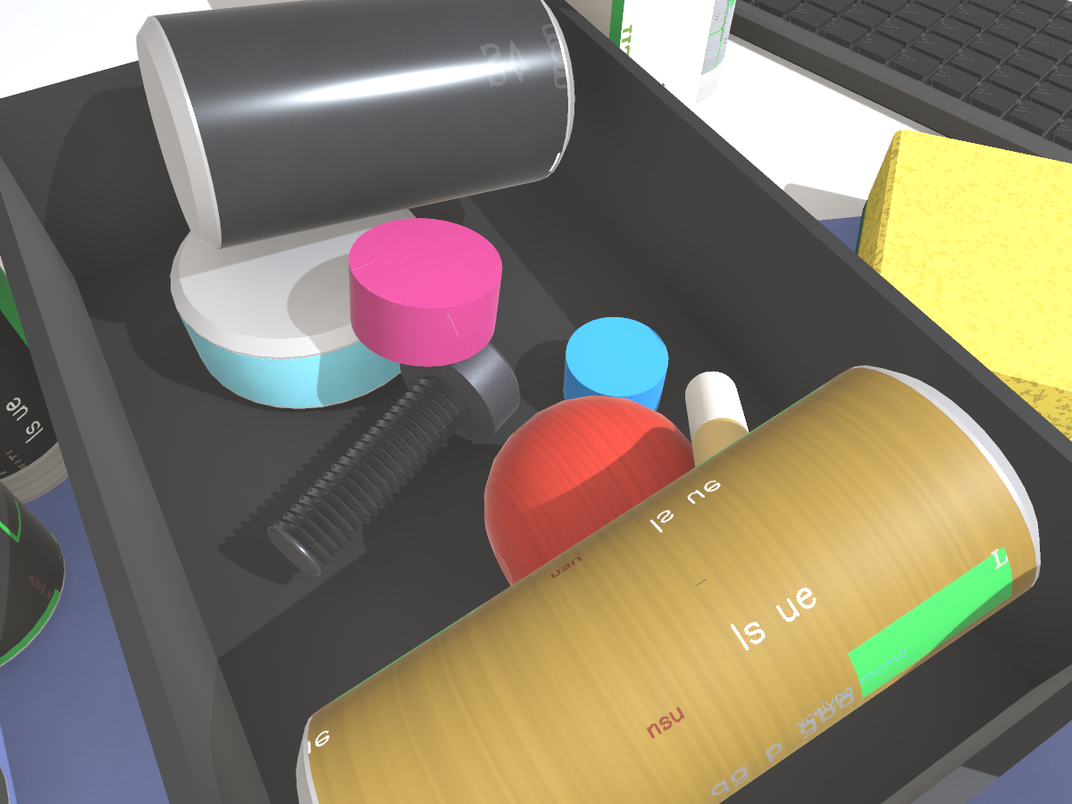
please estimate depth for the cap at (423, 291)
about 23.3 centimeters

Please tell me the depth of the cylinder at (615, 362) as seen from the camera.
about 27.2 centimeters

the depth at the bolt at (397, 453)?
about 24.4 centimeters

